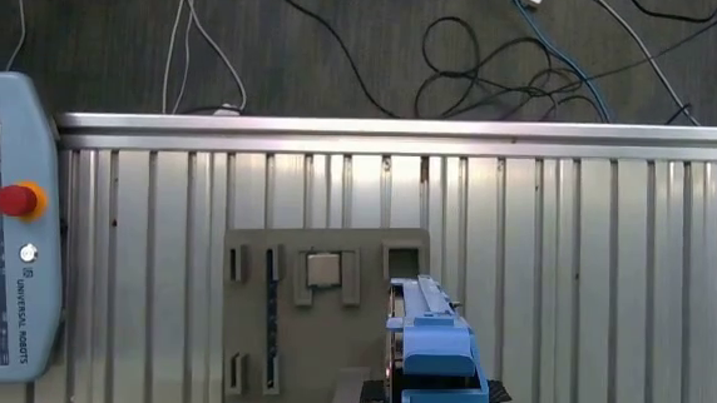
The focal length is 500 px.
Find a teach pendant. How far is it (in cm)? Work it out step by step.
Location: (24, 232)
Edges: (30, 80), (30, 381)
Span in the image = 381 − 80 = 301 px
True span ≈ 28.7 cm
Depth = focal length × true span ÷ span in the image = 500 × 28.7 ÷ 301 = 47.7 cm
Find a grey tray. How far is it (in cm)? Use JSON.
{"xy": [314, 344], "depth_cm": 50.0}
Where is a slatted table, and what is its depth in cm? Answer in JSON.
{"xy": [626, 283], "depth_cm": 52.0}
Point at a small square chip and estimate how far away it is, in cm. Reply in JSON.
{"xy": [326, 269], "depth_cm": 49.4}
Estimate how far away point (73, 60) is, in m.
1.354
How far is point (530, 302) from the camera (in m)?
0.517
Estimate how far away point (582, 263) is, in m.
0.520
